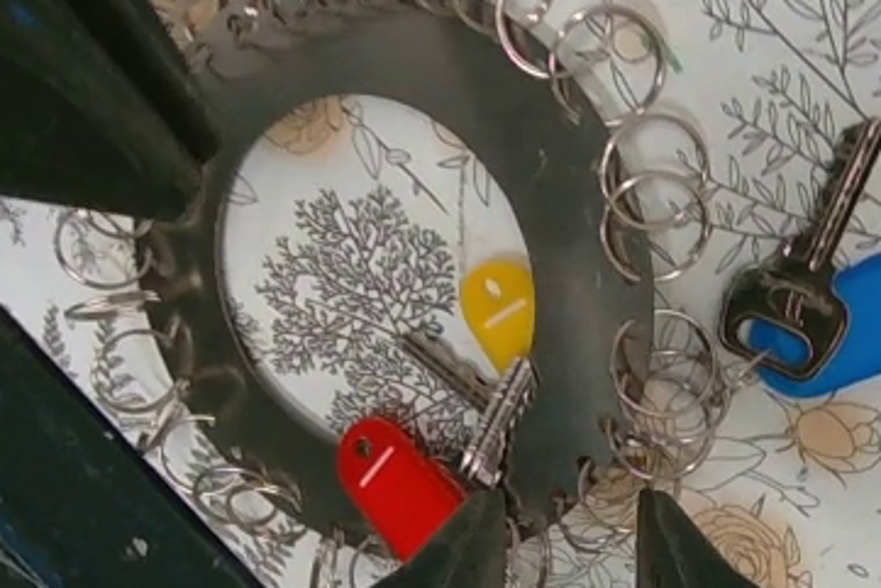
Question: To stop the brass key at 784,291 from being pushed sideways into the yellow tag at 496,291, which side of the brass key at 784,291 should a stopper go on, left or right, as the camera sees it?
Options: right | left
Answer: left

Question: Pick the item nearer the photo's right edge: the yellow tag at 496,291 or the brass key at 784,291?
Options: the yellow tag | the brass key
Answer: the brass key

